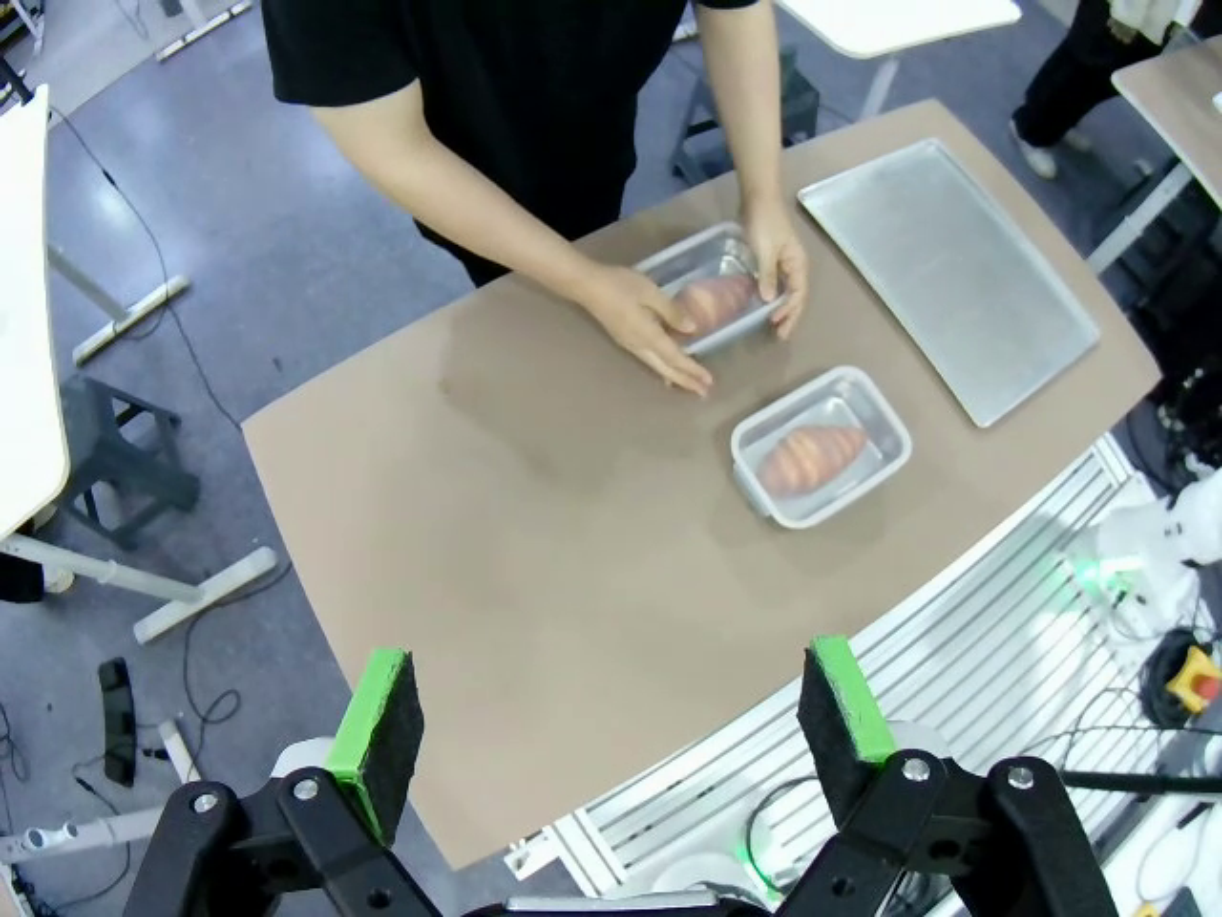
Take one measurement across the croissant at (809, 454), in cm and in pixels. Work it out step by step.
Actual size ~ 7.1 cm
Opposite edges: (791, 432), (831, 481)
Size in the image = sqrt((831 - 791)**2 + (481 - 432)**2) = 63 px
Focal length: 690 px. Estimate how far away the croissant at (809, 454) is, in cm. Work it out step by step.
Distance = focal length * actual size / size in the image = 690 * 7.1 / 63 = 77.8 cm
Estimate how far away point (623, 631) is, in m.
0.731
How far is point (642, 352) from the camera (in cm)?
75.1
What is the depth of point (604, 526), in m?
0.765
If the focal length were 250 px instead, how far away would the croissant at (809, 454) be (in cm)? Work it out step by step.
Distance = focal length * actual size / size in the image = 250 * 7.1 / 63 = 28.2 cm
